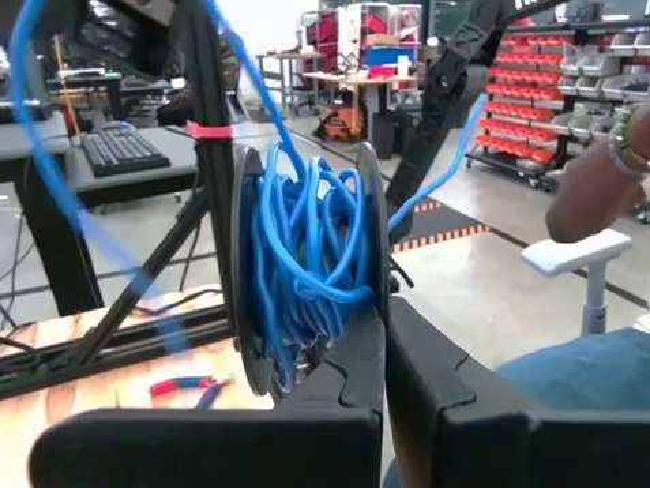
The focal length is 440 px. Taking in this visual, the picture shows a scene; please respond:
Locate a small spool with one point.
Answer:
(250, 291)

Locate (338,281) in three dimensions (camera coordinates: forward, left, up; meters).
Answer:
(0.109, -0.003, -0.009)

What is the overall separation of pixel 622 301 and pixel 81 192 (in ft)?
7.422

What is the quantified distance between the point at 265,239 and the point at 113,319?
1.911 feet

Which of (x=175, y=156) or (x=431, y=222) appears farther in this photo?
(x=431, y=222)

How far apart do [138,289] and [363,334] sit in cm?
59.1

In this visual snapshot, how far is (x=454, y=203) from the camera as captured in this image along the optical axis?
3369 millimetres

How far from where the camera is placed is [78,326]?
0.734 meters

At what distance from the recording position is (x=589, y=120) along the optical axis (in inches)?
123.16

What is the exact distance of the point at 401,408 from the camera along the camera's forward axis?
0.275 feet

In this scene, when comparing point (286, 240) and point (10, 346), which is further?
point (10, 346)

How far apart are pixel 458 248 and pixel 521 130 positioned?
5.209 feet

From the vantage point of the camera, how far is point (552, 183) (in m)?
3.389

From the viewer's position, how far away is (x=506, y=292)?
220.0 cm

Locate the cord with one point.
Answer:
(304, 258)

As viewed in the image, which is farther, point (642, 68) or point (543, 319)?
point (642, 68)

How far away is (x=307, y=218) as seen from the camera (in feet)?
0.388

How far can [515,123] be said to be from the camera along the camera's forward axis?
363.2 centimetres

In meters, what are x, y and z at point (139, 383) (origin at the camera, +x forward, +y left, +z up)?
(0.610, 0.253, -0.191)
